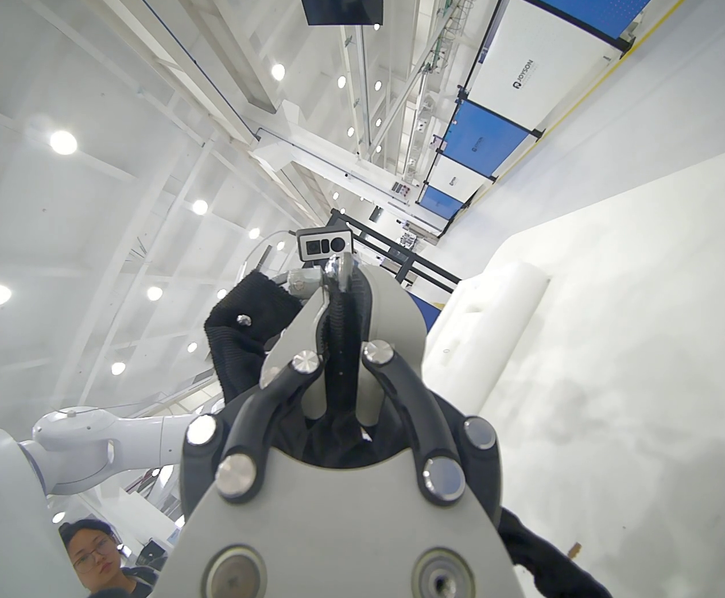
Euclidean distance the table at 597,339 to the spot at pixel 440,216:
4.27 metres
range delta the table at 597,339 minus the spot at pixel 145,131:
-2.71 metres
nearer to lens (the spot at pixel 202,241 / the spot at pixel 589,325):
the spot at pixel 589,325
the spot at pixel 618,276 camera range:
0.23 metres
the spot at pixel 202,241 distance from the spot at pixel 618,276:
4.94 metres
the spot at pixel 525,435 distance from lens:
0.24 metres
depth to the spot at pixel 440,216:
4.16 metres
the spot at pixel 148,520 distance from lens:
3.29 metres
